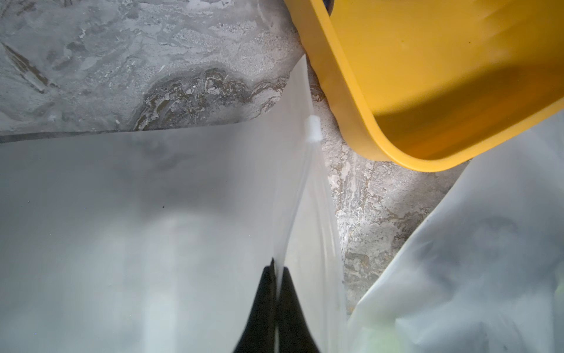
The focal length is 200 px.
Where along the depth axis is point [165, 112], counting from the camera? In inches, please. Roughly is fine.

Maybe 7 inches.

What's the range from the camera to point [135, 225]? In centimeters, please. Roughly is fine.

It's 17 centimeters away.

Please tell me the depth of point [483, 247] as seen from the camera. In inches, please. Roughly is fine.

About 7 inches.

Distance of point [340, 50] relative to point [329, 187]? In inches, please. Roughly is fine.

Roughly 4 inches.

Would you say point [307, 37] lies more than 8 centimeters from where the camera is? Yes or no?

Yes.

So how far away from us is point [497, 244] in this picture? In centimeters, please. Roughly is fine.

That's 18 centimeters.

